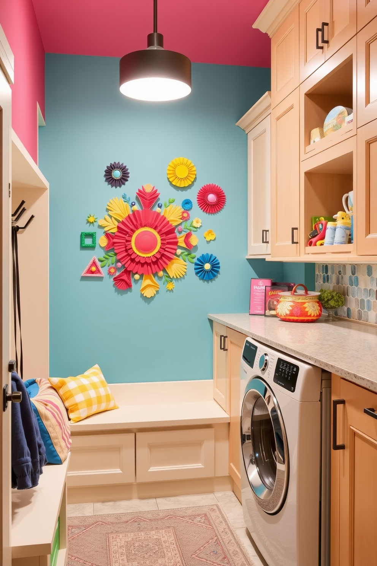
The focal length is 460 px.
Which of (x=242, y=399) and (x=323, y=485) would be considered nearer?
(x=323, y=485)

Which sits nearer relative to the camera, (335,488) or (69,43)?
(335,488)

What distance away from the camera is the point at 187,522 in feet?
8.03

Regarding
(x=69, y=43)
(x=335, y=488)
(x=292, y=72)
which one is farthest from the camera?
(x=69, y=43)

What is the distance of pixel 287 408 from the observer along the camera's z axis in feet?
5.57

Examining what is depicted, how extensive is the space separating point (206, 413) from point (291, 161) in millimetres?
1586

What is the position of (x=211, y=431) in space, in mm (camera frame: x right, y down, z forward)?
(138, 907, 2783)

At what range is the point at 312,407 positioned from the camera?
160 cm

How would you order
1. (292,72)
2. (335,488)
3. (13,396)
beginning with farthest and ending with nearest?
1. (292,72)
2. (335,488)
3. (13,396)

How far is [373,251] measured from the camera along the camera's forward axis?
173cm

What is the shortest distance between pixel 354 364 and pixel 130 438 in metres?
1.64

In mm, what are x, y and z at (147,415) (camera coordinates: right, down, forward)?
(-255, 817, 2824)

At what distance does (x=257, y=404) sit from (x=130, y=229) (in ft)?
5.05

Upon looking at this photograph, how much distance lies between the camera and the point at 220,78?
10.7 feet

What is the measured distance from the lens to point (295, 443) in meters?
1.61

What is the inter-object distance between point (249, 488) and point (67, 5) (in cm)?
267

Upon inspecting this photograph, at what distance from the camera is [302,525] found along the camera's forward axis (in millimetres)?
1602

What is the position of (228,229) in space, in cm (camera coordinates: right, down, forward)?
(29, -39, 330)

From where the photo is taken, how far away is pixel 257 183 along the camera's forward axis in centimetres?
311

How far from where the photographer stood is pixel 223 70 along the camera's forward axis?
326 cm

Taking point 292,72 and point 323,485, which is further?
point 292,72

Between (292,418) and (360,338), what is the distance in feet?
1.90

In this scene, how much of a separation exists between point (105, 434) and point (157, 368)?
661mm
